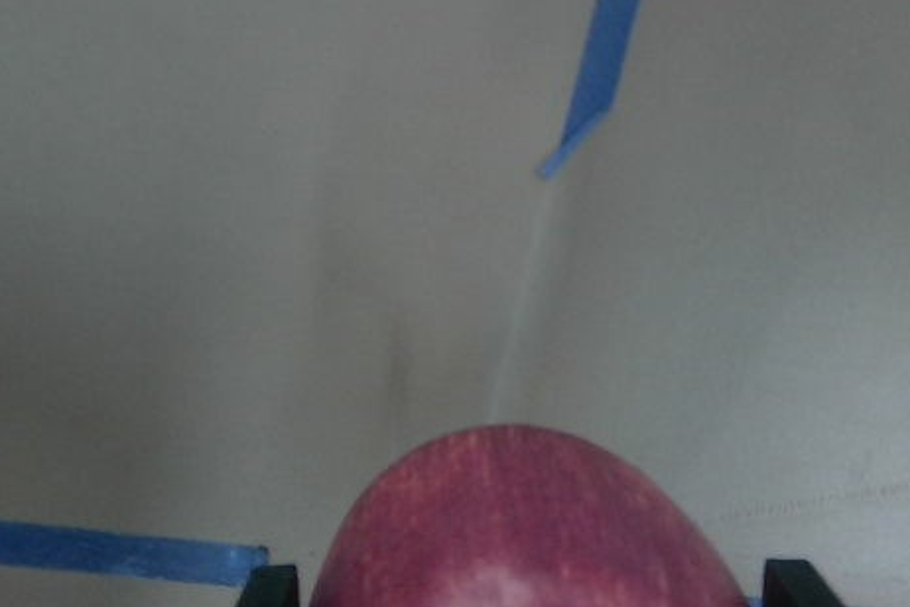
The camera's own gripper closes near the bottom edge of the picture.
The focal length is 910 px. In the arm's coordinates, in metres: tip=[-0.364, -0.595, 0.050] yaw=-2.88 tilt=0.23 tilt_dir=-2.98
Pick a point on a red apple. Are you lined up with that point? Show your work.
Red apple: pixel (515, 584)
Going straight down, the gripper lands at: (457, 482)
Gap right in the picture ≈ -0.013 m, ignoring height (the point only appears right of the landing spot because of the viewpoint)
Gap up in the picture ≈ 0.023 m, ignoring height (the point only appears below the landing spot because of the viewpoint)
Picture right, in the arm's axes = (cos(yaw), sin(yaw)) = (cos(-2.88), sin(-2.88)) = (-0.966, -0.259)
Picture up, in the arm's axes = (-sin(yaw), cos(yaw)) = (0.259, -0.966)
Move = gap right × picture right + gap up × picture up = -0.013 × (-0.966, -0.259) + 0.023 × (0.259, -0.966) = (0.019, -0.019) m
New position = tip + move = (-0.364, -0.595) + (0.019, -0.019) = (-0.345, -0.614) m
Distance to move = √(0.019² + (-0.019)²) = 0.027 m
Lined up (within 0.02 m)? 0.027 ≥ 0.02, so no
